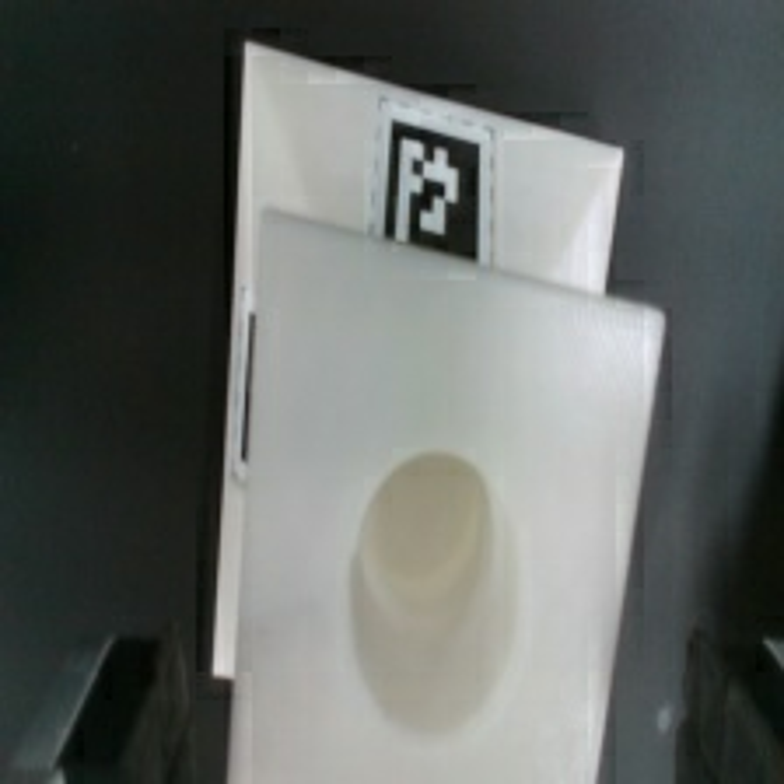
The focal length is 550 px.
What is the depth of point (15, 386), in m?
0.138
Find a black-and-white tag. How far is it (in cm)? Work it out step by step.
Location: (435, 173)
Endpoints: (376, 183), (491, 183)
Size in pixels = 491 - 376 = 115 px
Physical size ≈ 2.5 cm
Distance = focal length · physical size / size in pixels = 550 · 2.5 / 115 = 12.0 cm
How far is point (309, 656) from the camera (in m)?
0.080
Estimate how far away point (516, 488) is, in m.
0.079
